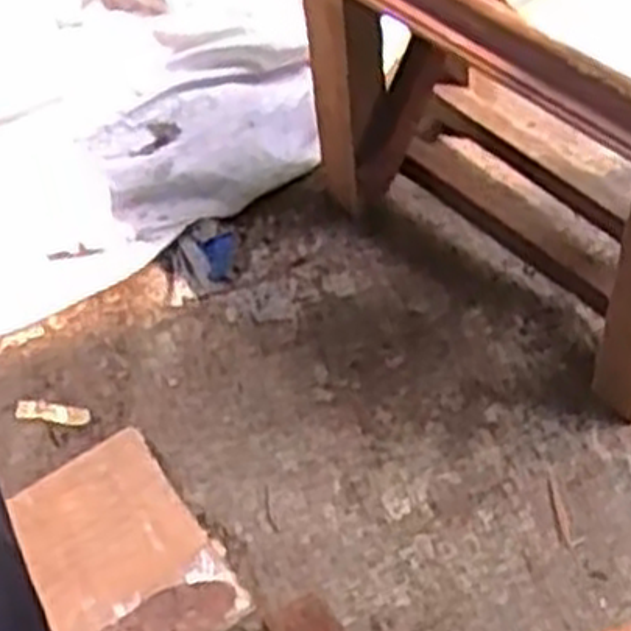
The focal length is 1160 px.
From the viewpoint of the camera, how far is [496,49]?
691 millimetres

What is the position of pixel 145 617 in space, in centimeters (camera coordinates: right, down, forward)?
(-11.3, 20.2, 79.1)

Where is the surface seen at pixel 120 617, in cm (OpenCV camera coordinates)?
(-13.0, 20.2, 79.3)

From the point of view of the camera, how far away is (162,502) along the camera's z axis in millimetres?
845

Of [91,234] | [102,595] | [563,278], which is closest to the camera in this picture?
[102,595]

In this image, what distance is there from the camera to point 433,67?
35.65 inches

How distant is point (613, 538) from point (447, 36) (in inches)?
14.33

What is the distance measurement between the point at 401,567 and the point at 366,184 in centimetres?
33.3

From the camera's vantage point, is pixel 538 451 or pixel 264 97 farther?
pixel 264 97

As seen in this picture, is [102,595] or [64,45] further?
[64,45]

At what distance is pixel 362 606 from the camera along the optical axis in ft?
2.60

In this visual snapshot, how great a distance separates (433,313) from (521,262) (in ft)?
0.29

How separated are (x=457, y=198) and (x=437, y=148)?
0.06m

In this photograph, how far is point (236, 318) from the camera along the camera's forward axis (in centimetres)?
95.5

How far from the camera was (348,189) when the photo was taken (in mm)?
982

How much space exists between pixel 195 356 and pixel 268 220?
0.488 ft

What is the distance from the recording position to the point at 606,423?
855 millimetres

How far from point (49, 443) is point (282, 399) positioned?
181 mm

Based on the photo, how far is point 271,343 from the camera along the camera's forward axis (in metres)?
0.93

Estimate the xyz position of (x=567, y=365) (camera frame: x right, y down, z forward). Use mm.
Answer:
(197, 39, 896)

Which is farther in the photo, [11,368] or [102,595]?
[11,368]

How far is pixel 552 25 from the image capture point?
0.70 meters

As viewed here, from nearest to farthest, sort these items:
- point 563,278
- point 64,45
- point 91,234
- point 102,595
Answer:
point 102,595
point 563,278
point 91,234
point 64,45
